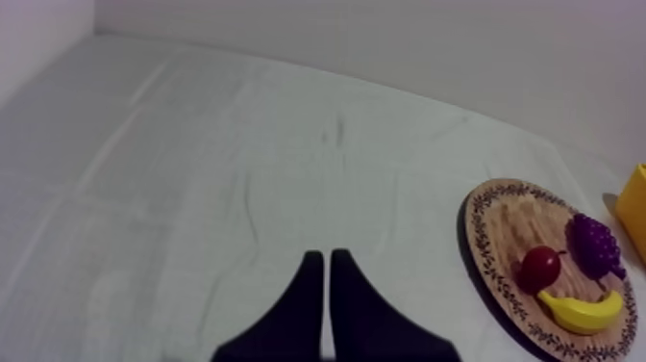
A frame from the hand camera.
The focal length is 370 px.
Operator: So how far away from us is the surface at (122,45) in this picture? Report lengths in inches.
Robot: The depth is 22.8 in.
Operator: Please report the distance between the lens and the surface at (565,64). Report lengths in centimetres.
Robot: It's roughly 61.7 cm from the lens.
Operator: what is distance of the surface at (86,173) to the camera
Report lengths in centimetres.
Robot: Looks like 35.3 cm.
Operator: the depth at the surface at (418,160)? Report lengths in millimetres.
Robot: The surface at (418,160) sits about 514 mm away.
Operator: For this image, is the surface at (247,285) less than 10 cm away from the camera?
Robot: nope
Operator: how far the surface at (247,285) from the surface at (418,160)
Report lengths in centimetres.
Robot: Somewhere around 31.0 cm.
